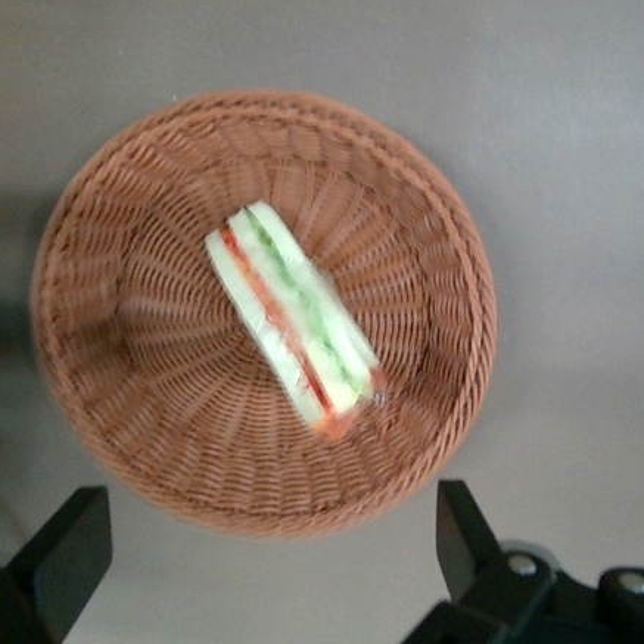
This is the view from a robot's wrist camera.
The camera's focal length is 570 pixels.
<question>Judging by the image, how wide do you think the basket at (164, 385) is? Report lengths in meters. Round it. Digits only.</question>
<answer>0.29</answer>
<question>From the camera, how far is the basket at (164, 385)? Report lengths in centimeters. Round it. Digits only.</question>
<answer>42</answer>
